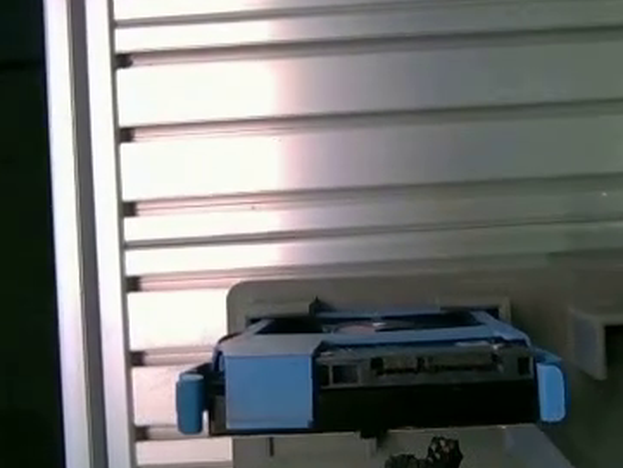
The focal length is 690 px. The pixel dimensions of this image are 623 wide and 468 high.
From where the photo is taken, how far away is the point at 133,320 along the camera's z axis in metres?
0.37

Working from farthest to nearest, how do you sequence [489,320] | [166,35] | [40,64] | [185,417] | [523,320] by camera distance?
[40,64]
[166,35]
[523,320]
[489,320]
[185,417]

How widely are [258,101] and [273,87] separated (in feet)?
0.04

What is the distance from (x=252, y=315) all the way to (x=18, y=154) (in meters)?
1.03

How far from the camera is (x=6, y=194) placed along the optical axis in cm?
122.3

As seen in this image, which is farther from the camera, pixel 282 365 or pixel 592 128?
pixel 592 128

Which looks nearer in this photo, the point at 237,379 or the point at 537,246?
the point at 237,379

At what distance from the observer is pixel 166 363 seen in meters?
0.37

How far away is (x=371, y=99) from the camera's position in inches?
14.17

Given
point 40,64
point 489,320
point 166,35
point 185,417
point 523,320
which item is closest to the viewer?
point 185,417

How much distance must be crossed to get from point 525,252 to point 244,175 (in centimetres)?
15.4

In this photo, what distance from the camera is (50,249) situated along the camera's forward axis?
1.21 metres

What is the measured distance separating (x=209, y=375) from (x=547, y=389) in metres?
0.10

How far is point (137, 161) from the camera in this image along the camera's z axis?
37.4 cm

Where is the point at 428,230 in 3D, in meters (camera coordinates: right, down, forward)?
(0.062, -0.002, 0.358)

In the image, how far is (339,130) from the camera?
362 mm

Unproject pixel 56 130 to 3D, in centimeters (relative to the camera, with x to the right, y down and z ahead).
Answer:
(-13.5, -5.5, 37.7)

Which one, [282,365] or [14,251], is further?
[14,251]

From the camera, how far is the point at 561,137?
35.0 centimetres

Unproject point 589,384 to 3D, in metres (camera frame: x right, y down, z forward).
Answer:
(0.144, 0.078, 0.344)

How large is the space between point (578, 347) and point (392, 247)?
0.349 feet

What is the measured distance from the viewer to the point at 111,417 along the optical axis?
374 mm

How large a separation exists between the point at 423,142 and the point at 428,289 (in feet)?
0.25
